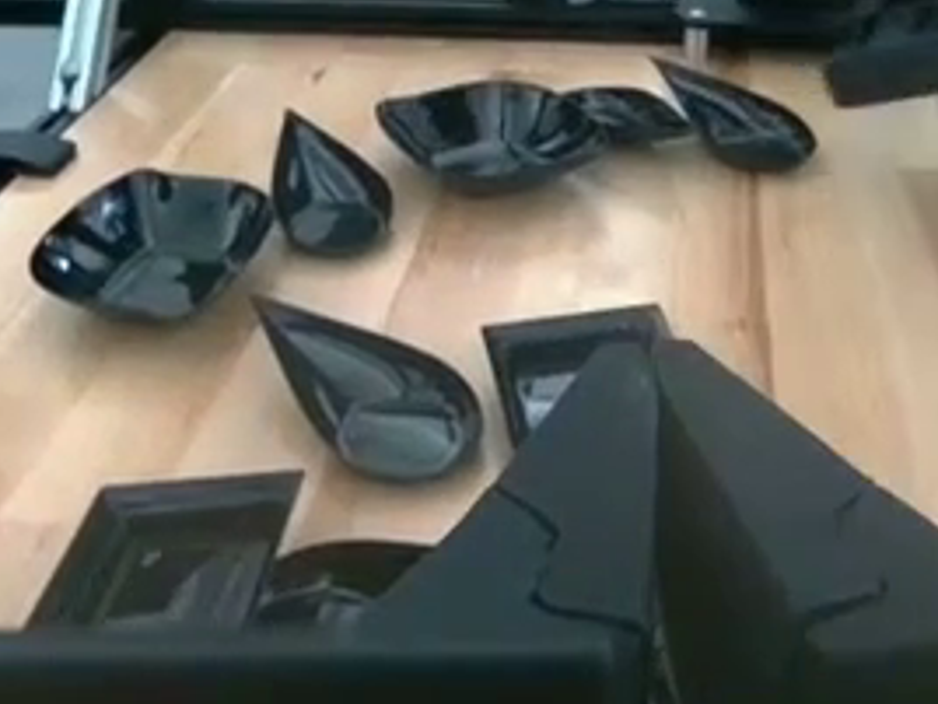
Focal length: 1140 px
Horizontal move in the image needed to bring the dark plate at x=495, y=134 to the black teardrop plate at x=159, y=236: left.
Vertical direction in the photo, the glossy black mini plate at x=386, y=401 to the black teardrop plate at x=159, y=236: up.
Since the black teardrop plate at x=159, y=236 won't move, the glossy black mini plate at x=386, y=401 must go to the left in the image to meet it.
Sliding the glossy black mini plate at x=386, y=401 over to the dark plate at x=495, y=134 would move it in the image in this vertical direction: up.
